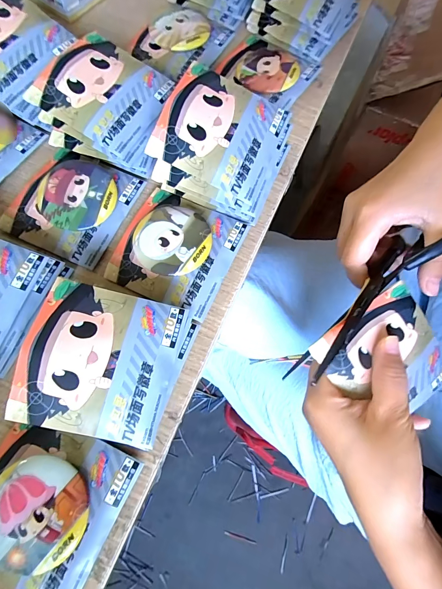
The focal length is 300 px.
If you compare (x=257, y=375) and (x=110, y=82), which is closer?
(x=110, y=82)

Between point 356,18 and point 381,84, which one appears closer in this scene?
point 356,18

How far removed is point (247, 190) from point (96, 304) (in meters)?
0.13

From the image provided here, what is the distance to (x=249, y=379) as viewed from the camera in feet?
1.20

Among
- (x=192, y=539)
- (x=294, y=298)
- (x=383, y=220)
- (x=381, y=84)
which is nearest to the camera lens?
(x=383, y=220)

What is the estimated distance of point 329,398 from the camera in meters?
0.19

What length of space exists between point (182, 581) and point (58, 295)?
91.8 cm

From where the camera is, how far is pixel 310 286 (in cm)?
31.4

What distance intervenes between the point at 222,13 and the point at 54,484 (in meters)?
0.41

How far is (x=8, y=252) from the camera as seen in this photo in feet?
0.64

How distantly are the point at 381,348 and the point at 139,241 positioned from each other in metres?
0.18

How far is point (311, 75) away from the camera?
0.28 metres

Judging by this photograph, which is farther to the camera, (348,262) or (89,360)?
(348,262)

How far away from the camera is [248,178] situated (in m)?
0.22

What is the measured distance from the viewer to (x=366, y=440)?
0.575 feet

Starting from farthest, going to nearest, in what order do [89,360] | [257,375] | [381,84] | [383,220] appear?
[381,84] → [257,375] → [383,220] → [89,360]

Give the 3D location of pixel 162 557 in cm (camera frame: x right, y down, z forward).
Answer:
(-14.9, 66.3, 76.6)

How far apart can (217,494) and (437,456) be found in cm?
67.5

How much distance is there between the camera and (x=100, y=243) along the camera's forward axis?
8.94 inches

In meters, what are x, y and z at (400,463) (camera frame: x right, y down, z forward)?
(0.100, 0.094, 0.170)

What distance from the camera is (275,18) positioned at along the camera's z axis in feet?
0.93

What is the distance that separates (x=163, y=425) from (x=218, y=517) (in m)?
0.78

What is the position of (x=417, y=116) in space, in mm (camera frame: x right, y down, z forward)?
(316, -288, 490)
